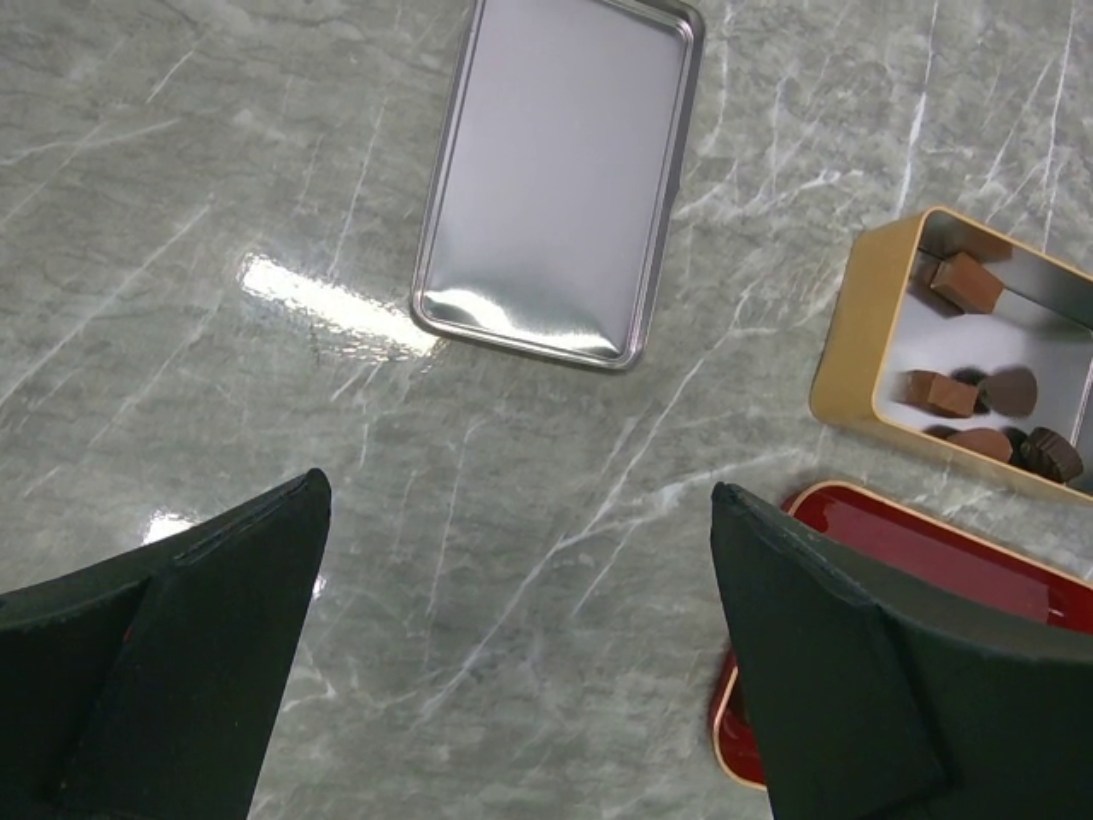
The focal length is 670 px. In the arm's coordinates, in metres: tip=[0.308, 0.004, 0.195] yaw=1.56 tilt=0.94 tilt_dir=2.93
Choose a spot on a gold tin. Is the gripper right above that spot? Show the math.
Gold tin: at (849, 333)
Where the gripper would land: (436, 459)
Offset right in the picture: about 0.216 m
Offset up in the picture: about 0.068 m
Picture right, in the arm's axes = (cos(yaw), sin(yaw)) = (cos(1.56), sin(1.56)) = (0.011, 1.000)
Picture up, in the arm's axes = (-sin(yaw), cos(yaw)) = (-1.000, 0.011)
Move = offset right * picture right + offset up * picture up = 0.216 * (0.011, 1.000) + 0.068 * (-1.000, 0.011) = (-0.066, 0.217) m
Target = tip + move = (0.308, 0.004) + (-0.066, 0.217) = (0.242, 0.221) m
Distance to move = sqrt((-0.066)^2 + 0.217^2) = 0.227 m
Lined up (within 0.02 m)? 0.227 >= 0.02, so no
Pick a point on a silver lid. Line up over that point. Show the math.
Silver lid: at (555, 171)
Where the gripper would land: (436, 459)
Offset right in the picture: about 0.057 m
Offset up in the picture: about 0.146 m
Picture right, in the arm's axes = (cos(yaw), sin(yaw)) = (cos(1.56), sin(1.56)) = (0.011, 1.000)
Picture up, in the arm's axes = (-sin(yaw), cos(yaw)) = (-1.000, 0.011)
Move = offset right * picture right + offset up * picture up = 0.057 * (0.011, 1.000) + 0.146 * (-1.000, 0.011) = (-0.145, 0.059) m
Target = tip + move = (0.308, 0.004) + (-0.145, 0.059) = (0.163, 0.063) m
Distance to move = sqrt((-0.145)^2 + 0.059^2) = 0.157 m
Already lined up (within 0.02 m)? 0.157 >= 0.02, so no
